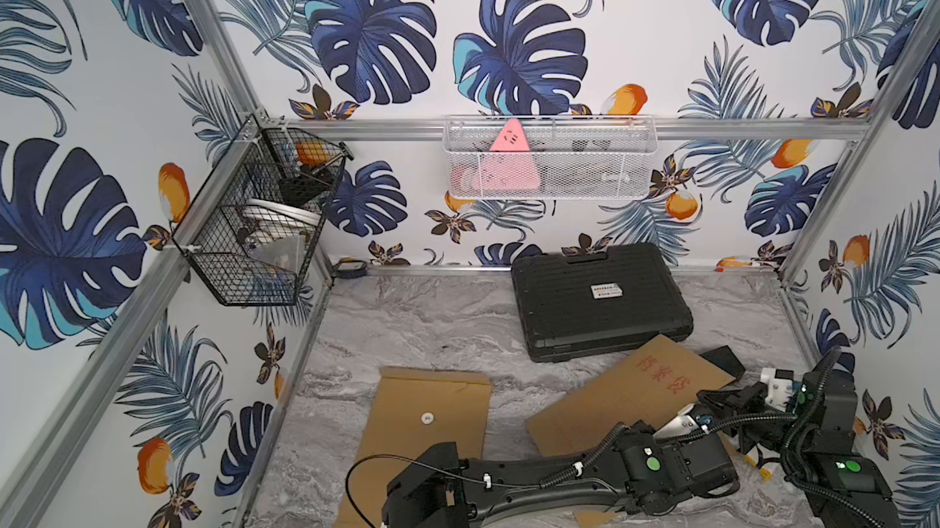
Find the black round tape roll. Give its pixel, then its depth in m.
(346, 268), 1.238 m
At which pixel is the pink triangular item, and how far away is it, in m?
(510, 160), 0.938 m
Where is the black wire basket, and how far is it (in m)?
(285, 181), 0.992 m
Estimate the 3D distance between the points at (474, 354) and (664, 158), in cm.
59.0
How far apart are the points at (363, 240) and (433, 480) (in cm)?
90.1
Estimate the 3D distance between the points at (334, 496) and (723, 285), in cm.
100.0
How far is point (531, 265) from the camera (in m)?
1.156
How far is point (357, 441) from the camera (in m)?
0.946
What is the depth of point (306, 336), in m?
1.168
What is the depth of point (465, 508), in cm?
44.5
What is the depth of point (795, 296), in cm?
124.9
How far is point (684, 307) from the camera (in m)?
1.072
